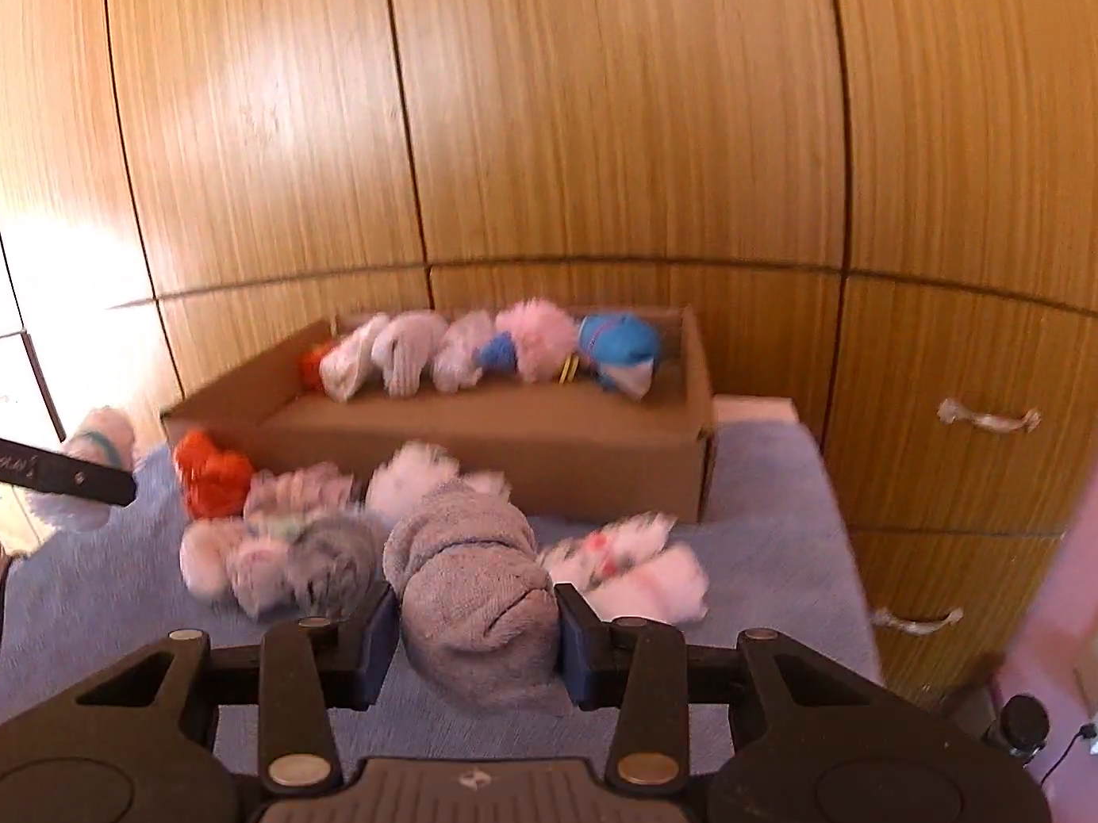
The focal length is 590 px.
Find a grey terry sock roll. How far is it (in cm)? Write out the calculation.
Position in the image: (477, 602)
Edge pixels: (401, 626), (550, 584)
Size in the image = √((550 − 401)² + (626 − 584)²) = 155 px
True size ≈ 3.2 cm
Distance from the camera = focal length × true size ÷ size in the image = 590 × 3.2 ÷ 155 = 12.2 cm
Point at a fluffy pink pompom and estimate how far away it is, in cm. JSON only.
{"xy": [544, 334], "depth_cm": 40.0}
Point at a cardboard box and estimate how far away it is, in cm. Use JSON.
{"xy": [584, 452], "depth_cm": 24.7}
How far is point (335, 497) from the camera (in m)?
0.272
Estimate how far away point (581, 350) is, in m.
0.401
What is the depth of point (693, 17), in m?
0.298
